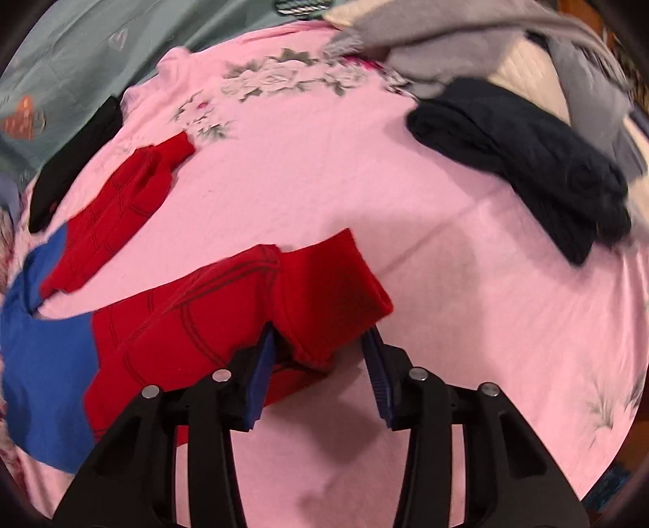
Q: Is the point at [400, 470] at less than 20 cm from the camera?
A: Yes
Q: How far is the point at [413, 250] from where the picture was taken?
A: 14.8 cm
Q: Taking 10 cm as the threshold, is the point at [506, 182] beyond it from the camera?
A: Yes
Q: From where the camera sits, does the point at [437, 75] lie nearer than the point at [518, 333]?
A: No
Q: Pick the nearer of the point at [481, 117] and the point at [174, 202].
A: The point at [481, 117]
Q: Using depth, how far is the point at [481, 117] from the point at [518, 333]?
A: 16.9 cm
